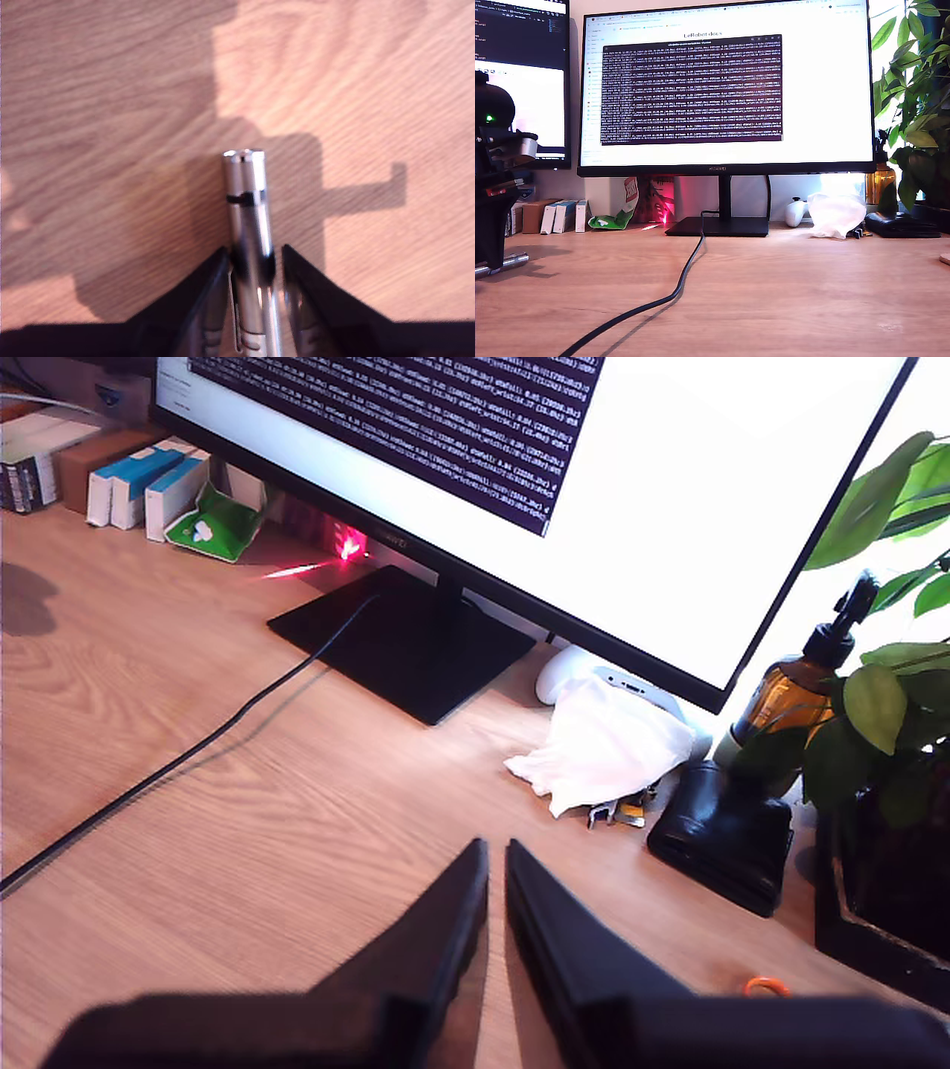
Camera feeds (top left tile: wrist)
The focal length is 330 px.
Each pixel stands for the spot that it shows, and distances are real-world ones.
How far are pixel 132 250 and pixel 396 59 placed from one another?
0.439 ft

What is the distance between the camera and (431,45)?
5.52 inches

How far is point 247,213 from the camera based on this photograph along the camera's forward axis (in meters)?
0.119

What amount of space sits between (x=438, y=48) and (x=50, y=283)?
7.30 inches

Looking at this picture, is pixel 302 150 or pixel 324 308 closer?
pixel 324 308

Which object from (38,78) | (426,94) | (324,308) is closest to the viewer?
(324,308)

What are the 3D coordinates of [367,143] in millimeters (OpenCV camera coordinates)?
(52, -18, 144)

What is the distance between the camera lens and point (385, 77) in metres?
0.140

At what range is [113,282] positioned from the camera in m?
0.138

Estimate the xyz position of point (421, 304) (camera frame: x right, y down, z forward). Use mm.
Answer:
(84, 57, 162)

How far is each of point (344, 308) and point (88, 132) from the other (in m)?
0.107

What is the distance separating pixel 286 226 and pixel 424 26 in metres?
0.100

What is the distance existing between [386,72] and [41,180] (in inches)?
5.62

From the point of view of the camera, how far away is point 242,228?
0.395 feet

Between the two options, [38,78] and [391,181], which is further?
[391,181]

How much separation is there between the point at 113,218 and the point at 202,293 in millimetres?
60

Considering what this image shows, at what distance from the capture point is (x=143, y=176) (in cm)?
13.2

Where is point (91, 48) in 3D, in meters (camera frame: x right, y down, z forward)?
(-0.056, -0.049, 0.122)

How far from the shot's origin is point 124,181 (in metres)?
0.132

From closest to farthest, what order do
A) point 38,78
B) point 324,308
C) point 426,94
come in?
point 324,308, point 38,78, point 426,94

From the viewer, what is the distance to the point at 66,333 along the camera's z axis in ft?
0.186

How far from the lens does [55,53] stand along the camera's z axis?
0.120m
